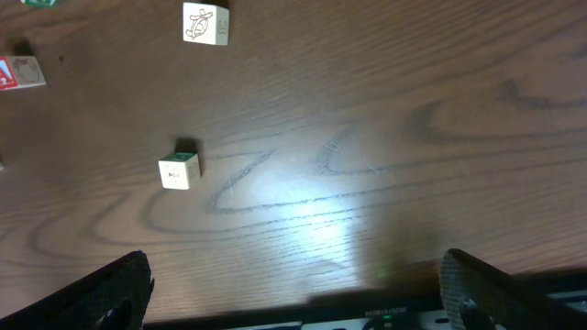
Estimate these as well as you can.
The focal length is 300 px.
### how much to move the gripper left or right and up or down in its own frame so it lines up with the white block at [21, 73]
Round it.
Left: 28 centimeters, up: 3 centimeters

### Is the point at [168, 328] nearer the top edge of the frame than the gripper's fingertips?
No

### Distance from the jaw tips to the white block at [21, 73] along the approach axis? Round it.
24 centimeters

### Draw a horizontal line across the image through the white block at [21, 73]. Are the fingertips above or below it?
Below

